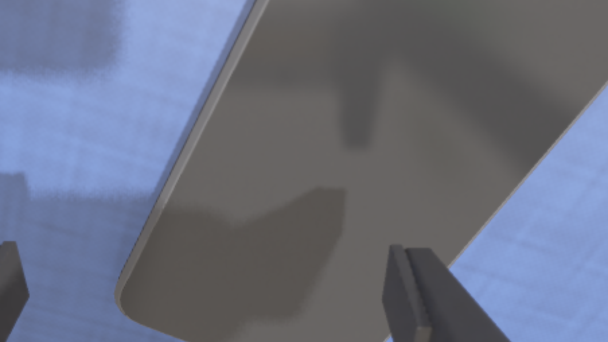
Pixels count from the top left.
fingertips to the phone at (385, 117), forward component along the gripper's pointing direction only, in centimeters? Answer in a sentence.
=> The forward offset of the phone at (385, 117) from the gripper's fingertips along the gripper's pointing direction is 3.0cm.
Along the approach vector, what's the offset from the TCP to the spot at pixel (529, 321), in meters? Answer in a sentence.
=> For the fingertips to be even with the spot at pixel (529, 321), the arm must advance 0.037m.
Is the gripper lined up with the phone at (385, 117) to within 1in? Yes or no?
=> No.
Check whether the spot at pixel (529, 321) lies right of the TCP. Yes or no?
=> Yes.
